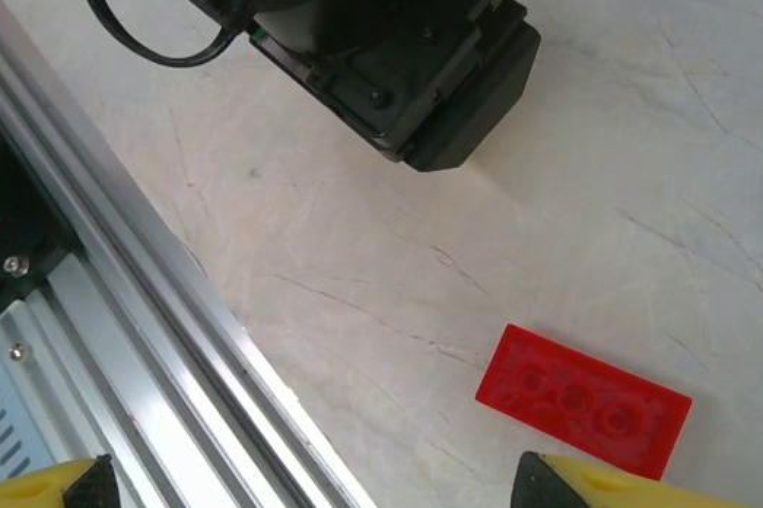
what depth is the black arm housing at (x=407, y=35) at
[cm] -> 16.9 cm
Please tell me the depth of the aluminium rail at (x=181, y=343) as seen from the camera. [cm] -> 29.1 cm
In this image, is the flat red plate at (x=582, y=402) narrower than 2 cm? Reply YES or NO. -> NO
